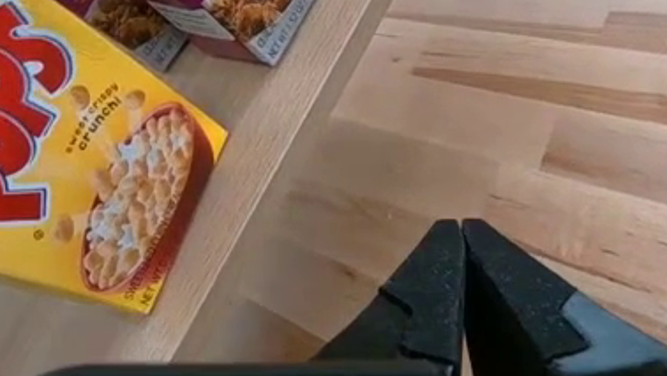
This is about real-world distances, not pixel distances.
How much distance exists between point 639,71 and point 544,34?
0.221 ft

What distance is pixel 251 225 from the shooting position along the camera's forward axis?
20.8cm

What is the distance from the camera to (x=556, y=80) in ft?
1.08

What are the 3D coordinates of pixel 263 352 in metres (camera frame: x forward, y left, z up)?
(0.361, 0.040, -0.098)

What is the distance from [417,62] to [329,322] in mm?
183

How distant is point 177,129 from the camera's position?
0.683 feet

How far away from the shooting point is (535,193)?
31.0cm

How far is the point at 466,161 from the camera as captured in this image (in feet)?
1.12

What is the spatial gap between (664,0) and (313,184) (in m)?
0.25

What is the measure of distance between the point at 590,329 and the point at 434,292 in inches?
0.77

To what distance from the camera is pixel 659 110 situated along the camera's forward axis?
0.952ft

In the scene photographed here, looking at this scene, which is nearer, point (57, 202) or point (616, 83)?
point (57, 202)

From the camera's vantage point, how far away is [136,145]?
196mm

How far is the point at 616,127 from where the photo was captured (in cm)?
29.9

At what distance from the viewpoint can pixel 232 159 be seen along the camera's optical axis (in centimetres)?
22.3

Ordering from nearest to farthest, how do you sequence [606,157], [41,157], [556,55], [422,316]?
1. [422,316]
2. [41,157]
3. [606,157]
4. [556,55]

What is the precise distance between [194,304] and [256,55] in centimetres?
9.4

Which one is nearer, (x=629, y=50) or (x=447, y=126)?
(x=629, y=50)

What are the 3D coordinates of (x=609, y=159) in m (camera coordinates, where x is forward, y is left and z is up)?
(0.294, -0.151, 0.015)

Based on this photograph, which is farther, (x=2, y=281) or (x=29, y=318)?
(x=29, y=318)

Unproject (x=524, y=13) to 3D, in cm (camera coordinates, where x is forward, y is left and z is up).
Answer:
(36.2, -12.8, 11.7)

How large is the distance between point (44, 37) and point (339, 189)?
23.5 centimetres

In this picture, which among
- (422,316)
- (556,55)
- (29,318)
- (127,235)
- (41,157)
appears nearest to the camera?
(422,316)
